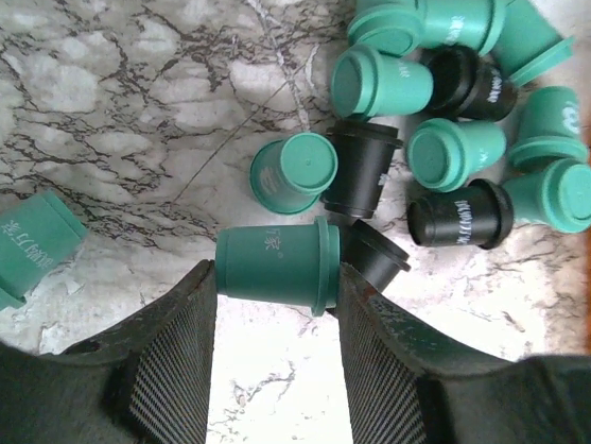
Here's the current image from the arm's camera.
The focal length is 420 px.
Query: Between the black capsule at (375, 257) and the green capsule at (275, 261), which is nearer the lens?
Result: the green capsule
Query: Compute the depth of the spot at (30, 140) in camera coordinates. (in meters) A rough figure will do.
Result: approximately 0.17 m
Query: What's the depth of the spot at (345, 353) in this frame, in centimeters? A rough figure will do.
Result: approximately 13 cm
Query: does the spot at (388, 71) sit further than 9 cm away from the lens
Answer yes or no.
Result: yes
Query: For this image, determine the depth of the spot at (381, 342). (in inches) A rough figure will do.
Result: approximately 3 in
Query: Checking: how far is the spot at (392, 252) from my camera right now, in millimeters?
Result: approximately 183 mm
